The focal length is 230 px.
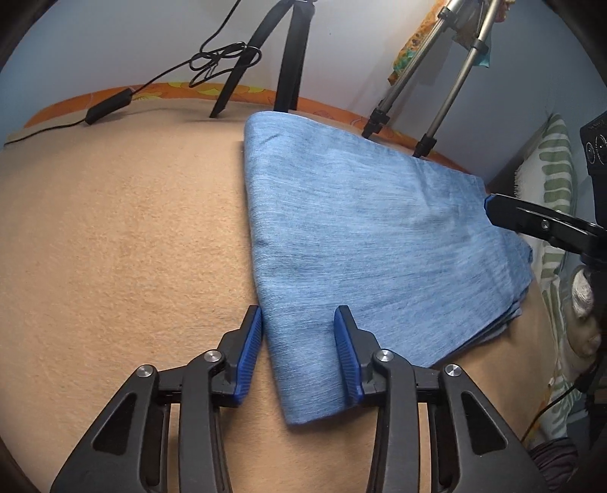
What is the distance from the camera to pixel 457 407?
0.05m

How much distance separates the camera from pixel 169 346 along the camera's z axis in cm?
9.5

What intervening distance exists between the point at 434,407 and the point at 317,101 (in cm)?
40.6

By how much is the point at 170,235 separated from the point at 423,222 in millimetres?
214

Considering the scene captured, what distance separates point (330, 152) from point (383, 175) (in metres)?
0.06

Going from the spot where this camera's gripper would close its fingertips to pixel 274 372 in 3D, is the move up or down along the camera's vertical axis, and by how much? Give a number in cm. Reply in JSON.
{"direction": "down", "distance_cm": 2.5}

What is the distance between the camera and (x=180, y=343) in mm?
99

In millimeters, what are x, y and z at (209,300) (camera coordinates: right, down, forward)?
(-48, 27, 116)

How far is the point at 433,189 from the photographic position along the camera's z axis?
242mm

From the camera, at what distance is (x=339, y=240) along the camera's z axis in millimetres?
154

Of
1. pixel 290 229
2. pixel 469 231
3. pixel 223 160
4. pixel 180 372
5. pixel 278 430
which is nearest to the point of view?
pixel 180 372

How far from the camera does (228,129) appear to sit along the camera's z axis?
20.8cm

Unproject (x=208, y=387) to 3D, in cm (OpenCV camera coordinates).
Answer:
(-2.9, 4.3, 6.1)

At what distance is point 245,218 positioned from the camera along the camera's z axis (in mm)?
153

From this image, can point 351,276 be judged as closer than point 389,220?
Yes

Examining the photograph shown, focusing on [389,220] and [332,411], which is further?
[389,220]

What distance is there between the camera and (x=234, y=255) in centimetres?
13.6

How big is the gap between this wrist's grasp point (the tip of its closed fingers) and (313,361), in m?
0.03

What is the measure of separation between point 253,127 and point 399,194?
14.7cm

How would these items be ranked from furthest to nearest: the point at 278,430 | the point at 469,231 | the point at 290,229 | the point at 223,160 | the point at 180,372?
1. the point at 469,231
2. the point at 223,160
3. the point at 290,229
4. the point at 278,430
5. the point at 180,372

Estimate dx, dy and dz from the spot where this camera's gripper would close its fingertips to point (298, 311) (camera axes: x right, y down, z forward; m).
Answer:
(0.000, -0.003, -0.014)

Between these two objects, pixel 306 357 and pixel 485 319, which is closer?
pixel 306 357

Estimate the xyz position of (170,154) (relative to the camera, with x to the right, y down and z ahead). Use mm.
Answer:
(-110, -82, 165)

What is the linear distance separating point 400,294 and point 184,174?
0.18 m

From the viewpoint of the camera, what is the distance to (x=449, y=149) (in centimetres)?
48.7

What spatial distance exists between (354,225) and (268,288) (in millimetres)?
83

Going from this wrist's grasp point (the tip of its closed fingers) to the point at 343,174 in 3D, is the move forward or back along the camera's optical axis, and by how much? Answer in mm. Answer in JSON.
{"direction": "forward", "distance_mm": 60}
